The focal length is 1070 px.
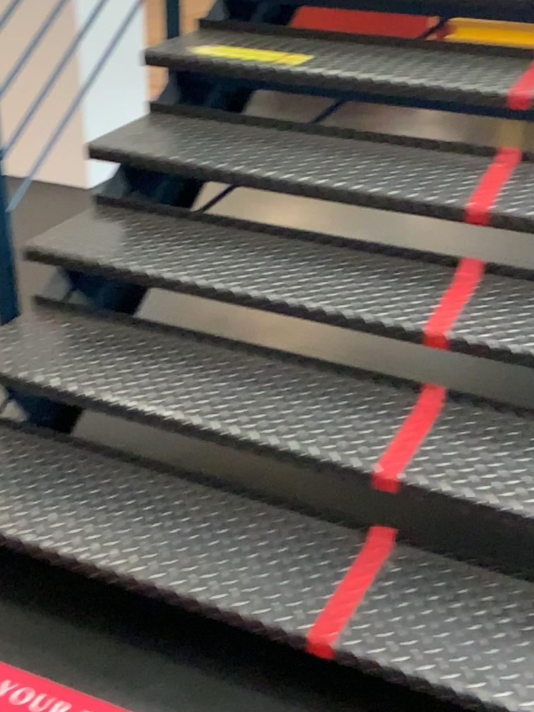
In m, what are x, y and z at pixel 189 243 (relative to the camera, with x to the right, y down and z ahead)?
(-0.19, -0.27, 2.58)

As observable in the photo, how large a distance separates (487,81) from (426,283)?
0.63m

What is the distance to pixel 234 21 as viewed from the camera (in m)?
3.11

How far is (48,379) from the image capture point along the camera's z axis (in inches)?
92.9

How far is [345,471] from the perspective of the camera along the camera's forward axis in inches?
90.2

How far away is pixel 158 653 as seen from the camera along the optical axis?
2.06 meters

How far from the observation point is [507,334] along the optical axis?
7.28 feet

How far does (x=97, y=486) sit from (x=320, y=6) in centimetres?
153

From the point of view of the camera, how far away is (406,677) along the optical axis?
187cm

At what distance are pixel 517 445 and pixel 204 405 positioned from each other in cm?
64

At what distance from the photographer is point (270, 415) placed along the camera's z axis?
2.20 metres

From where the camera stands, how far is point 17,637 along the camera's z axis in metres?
2.09

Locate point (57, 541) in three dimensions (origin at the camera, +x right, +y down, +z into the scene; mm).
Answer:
(-416, 369, 2124)

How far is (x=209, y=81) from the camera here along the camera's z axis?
291 centimetres

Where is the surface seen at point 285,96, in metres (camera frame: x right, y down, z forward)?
(0.05, -0.68, 2.82)

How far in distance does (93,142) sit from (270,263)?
0.63 meters
